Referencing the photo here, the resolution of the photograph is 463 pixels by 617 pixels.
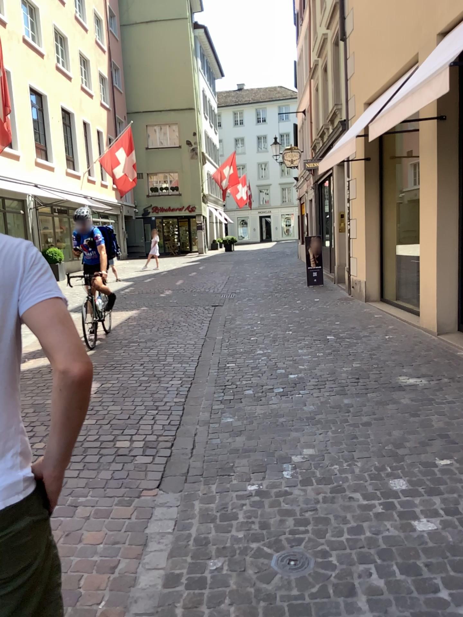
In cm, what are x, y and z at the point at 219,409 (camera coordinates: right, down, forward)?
(-11, 87, 431)

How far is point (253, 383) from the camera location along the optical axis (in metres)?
4.92

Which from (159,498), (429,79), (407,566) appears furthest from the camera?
(429,79)

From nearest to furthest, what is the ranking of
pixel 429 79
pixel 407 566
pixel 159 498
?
pixel 407 566, pixel 159 498, pixel 429 79

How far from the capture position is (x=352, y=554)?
7.60 feet

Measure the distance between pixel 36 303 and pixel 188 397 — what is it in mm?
3699

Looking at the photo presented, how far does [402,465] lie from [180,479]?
1359 millimetres

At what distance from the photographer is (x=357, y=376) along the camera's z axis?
16.2ft

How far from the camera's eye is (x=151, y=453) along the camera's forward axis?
3.55 m

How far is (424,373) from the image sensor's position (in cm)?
486

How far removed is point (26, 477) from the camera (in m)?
1.10

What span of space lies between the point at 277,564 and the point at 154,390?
2.70 m

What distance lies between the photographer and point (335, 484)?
9.68ft

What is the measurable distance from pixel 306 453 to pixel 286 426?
1.61 feet

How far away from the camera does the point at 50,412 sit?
99 centimetres

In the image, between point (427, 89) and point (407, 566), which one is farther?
point (427, 89)

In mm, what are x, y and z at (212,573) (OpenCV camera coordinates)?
(-90, 1184, 2271)

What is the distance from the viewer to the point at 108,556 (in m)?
2.43

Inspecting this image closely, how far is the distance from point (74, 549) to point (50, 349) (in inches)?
74.4

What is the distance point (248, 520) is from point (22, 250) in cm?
208

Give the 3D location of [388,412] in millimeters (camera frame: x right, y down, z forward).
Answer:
(1215, 823, 3994)

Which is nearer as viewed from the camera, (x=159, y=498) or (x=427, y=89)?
(x=159, y=498)

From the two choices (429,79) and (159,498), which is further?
(429,79)
